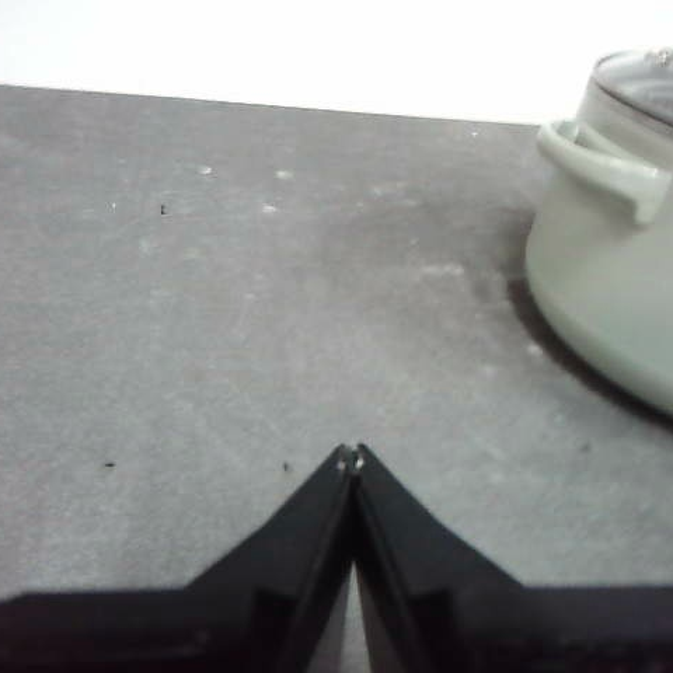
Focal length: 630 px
- camera to the pot located at <656, 258> distance pls
A rough figure will do.
- 0.29 meters
- Relative to my gripper, is the pot located at <656, 258> on the left or the right?
- right
